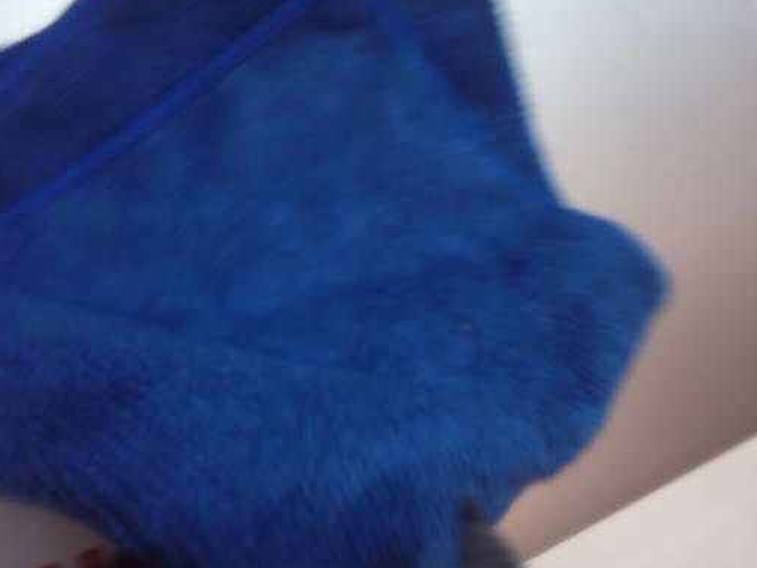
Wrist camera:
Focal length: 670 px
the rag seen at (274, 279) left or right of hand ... left
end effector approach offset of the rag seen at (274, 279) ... 7 cm
